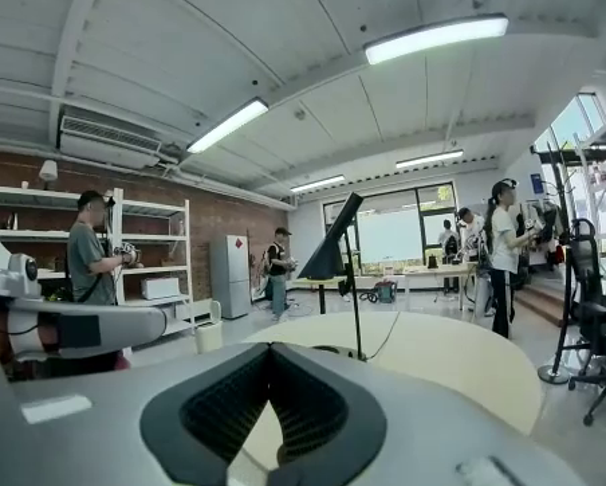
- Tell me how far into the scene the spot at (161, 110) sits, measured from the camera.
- 1.64 m
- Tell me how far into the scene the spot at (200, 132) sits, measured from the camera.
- 2.20 m
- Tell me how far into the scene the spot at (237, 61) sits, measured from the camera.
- 1.32 m
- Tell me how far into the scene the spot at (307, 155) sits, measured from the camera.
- 3.29 m
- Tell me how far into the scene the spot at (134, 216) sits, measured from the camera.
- 2.20 m
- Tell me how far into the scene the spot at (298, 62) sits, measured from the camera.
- 1.44 m
